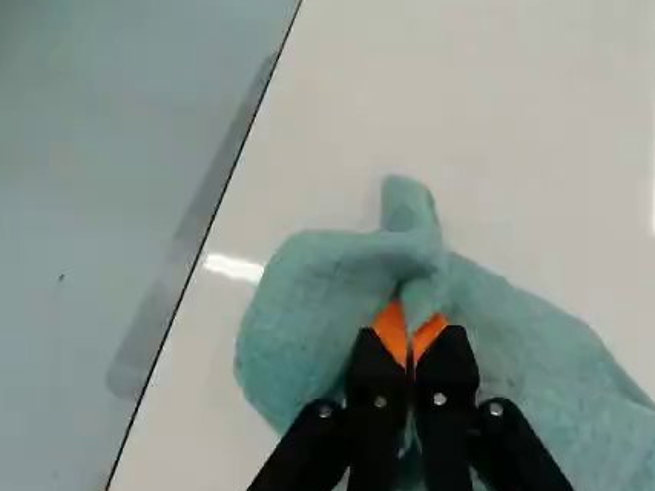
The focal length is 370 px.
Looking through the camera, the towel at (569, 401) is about 14.6 cm away.
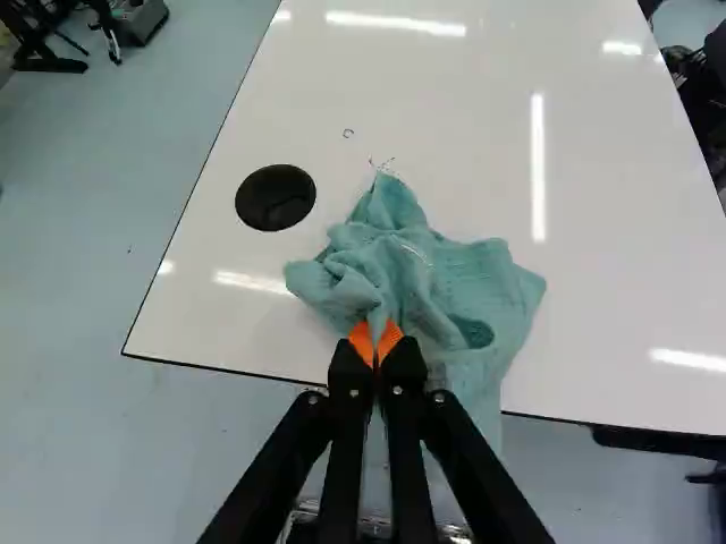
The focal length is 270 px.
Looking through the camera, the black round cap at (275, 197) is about 29.9 cm away.
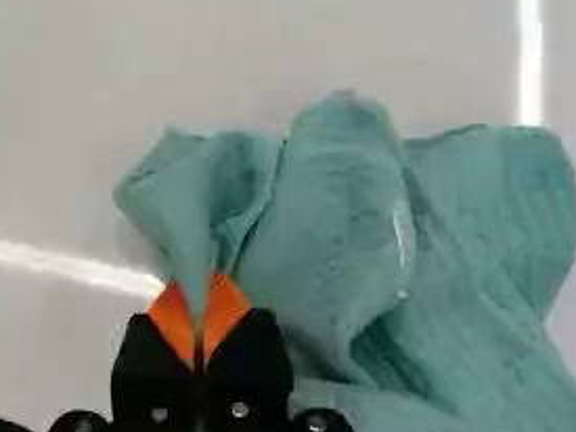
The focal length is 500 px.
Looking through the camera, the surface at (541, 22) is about 30.4 cm away.
